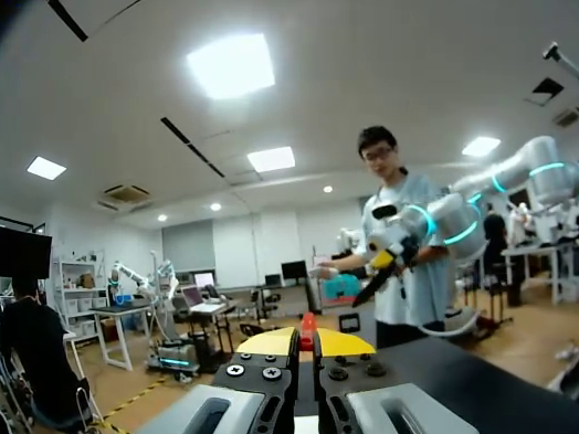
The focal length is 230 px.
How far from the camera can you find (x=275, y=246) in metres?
5.013

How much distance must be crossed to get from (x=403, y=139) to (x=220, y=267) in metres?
4.453

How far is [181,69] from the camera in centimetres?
142.0

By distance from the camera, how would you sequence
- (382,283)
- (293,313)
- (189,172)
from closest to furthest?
(382,283), (189,172), (293,313)

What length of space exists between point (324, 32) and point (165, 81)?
1292 mm

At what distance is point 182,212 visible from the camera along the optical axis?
4.632 meters

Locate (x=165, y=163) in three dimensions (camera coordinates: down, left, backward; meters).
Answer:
(-0.729, 1.692, -2.806)

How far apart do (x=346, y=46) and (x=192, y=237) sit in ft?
16.457

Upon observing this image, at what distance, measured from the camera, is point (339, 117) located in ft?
8.051

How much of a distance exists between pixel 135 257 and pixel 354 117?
17.550ft

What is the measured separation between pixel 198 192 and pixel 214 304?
2276 mm

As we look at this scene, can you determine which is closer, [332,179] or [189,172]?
[189,172]

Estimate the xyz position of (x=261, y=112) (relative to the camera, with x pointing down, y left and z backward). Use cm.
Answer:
(-106.8, 30.0, -220.7)

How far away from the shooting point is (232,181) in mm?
3870

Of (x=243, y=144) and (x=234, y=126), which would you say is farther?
(x=243, y=144)

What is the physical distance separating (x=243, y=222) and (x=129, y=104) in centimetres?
381.5

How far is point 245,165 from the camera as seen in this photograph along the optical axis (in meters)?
3.339

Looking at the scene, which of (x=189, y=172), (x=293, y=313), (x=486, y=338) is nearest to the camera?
(x=486, y=338)

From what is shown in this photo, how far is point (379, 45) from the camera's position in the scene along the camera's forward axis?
1404mm

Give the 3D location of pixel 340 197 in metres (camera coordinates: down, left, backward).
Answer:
(-0.446, -1.132, -5.092)

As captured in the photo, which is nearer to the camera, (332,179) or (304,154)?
(304,154)

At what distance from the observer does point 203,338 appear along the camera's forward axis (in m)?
2.214

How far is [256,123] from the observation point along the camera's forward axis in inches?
93.80
